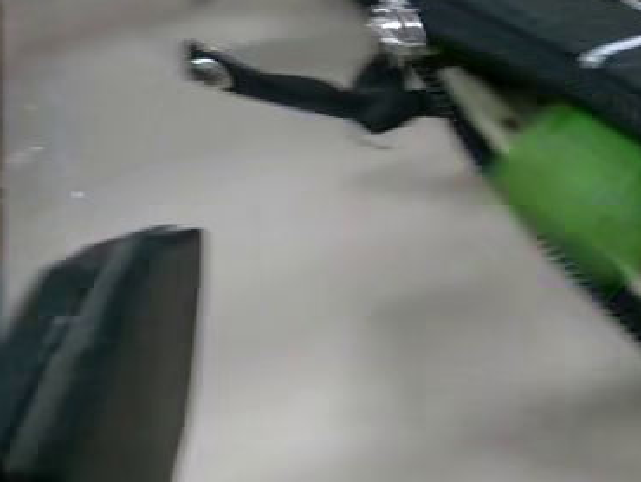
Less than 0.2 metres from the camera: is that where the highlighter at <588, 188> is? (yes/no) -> Yes
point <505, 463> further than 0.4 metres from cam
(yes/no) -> No
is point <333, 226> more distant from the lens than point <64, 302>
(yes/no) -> Yes
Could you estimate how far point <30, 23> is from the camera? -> 0.289 metres
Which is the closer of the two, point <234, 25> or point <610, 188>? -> Point <610, 188>
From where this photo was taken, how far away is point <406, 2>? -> 0.124 metres
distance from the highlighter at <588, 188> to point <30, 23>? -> 0.262 metres
